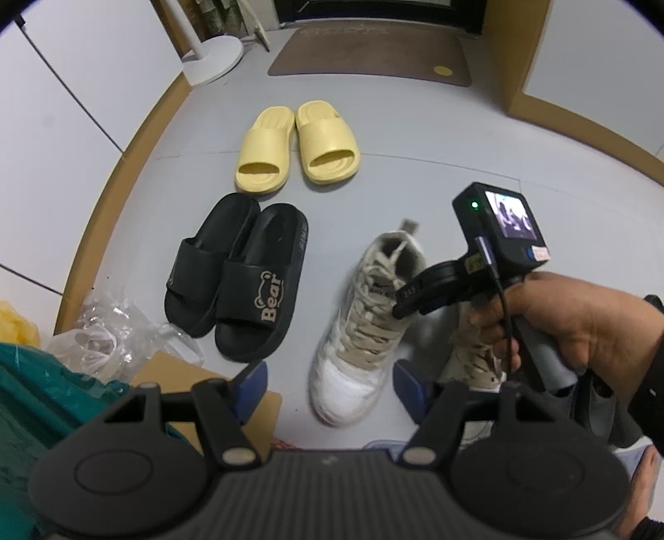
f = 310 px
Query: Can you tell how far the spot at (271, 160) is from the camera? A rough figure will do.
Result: Approx. 21 in
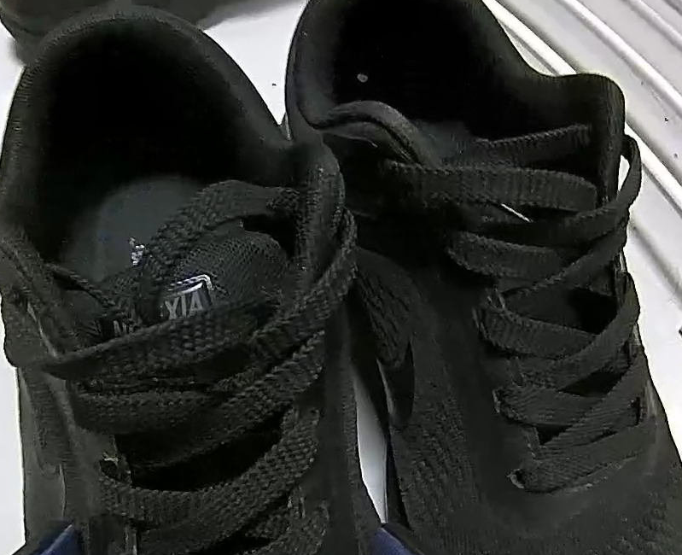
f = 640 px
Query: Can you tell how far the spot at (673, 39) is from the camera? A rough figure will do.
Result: Approx. 17 in
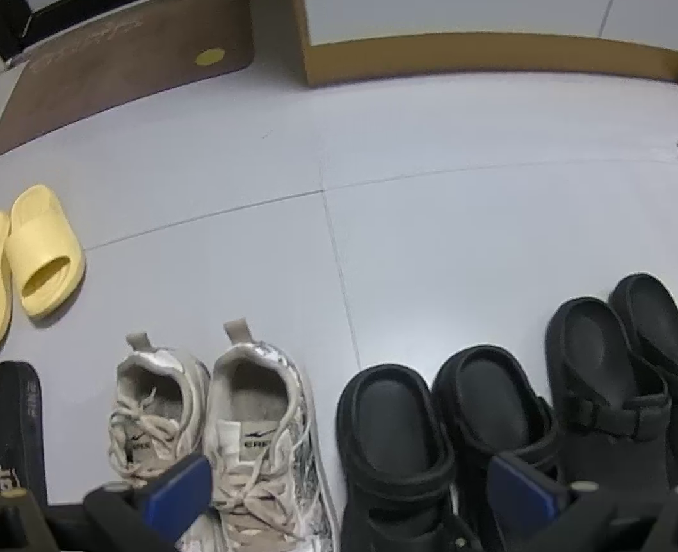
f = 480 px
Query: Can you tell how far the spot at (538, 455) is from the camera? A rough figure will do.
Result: Approx. 13 in
